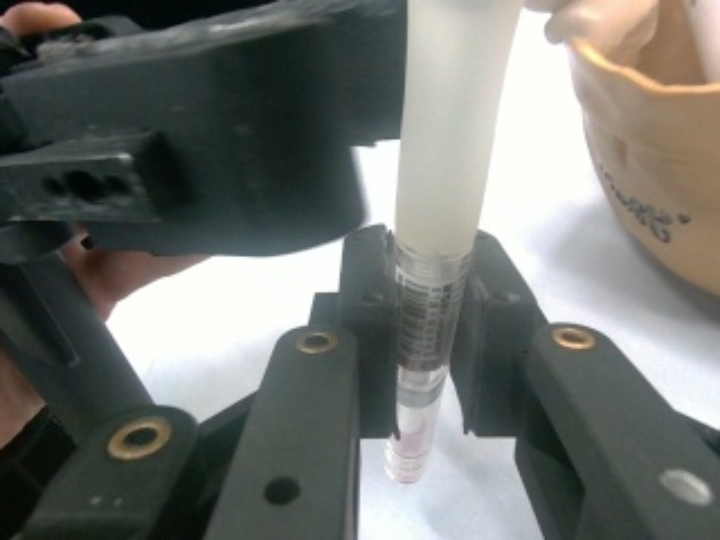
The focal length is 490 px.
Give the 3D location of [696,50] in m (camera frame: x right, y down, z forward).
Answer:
(0.088, -0.058, 0.123)

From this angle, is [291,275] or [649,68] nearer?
[649,68]

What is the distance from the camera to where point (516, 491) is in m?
0.136

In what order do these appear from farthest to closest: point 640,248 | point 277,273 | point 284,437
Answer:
point 277,273 → point 640,248 → point 284,437

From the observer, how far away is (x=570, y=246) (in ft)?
0.562

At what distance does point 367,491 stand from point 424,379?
8.6 centimetres

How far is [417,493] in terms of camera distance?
0.154m

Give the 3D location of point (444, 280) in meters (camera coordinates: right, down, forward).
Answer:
(0.014, 0.002, 0.083)

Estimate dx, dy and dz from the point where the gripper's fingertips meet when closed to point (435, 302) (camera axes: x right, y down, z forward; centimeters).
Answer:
(-0.1, -0.1, -2.7)

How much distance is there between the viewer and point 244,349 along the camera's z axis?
0.842 ft

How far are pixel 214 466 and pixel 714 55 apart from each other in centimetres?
14.6

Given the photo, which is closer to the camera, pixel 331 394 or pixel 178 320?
pixel 331 394

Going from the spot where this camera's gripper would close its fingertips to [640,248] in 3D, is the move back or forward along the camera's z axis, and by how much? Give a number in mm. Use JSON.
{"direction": "forward", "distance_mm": 43}

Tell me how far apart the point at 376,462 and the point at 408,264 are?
11.0 cm

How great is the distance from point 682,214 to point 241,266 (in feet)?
0.808

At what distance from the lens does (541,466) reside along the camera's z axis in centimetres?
7.3

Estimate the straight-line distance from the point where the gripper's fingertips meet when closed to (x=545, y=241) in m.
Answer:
0.089

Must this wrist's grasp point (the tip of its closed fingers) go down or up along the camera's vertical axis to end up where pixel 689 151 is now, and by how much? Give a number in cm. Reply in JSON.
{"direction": "up", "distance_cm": 3.0}

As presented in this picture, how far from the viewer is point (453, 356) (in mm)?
94

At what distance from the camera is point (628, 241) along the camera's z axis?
15.9cm

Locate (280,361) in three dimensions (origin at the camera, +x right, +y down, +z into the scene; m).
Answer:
(-0.011, 0.013, 0.070)

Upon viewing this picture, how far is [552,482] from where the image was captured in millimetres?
70

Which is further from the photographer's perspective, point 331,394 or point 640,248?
point 640,248

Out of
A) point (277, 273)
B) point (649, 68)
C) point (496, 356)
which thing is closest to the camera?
point (496, 356)

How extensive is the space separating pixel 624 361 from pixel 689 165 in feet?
0.174

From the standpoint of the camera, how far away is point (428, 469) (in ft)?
0.512

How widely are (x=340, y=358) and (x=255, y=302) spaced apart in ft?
0.694
